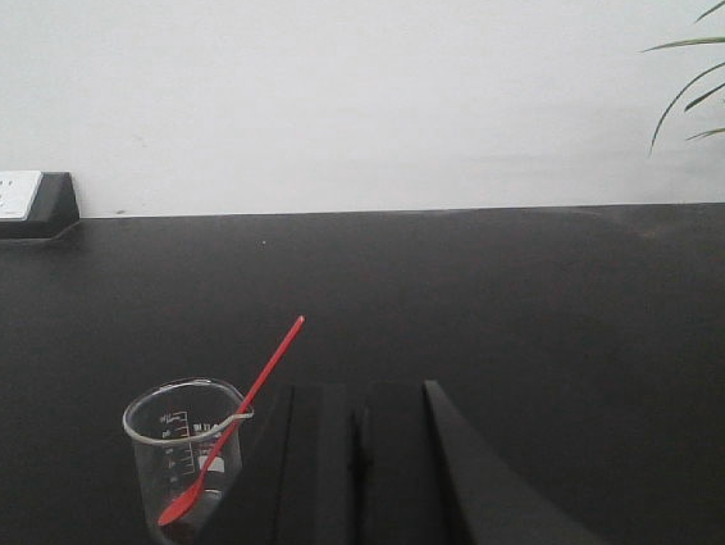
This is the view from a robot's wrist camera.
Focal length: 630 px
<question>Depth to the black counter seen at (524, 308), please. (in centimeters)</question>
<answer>Roughly 61.8 centimeters.</answer>
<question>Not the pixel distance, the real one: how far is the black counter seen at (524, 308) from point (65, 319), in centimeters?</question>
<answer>Roughly 43.6 centimeters.</answer>
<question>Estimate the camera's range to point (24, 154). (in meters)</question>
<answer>Roughly 0.845 meters.</answer>
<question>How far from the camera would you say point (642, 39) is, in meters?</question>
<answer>Roughly 0.850 meters.</answer>
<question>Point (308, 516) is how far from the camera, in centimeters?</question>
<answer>Roughly 8.2 centimeters.</answer>
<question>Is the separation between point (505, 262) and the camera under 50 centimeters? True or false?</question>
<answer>False.</answer>
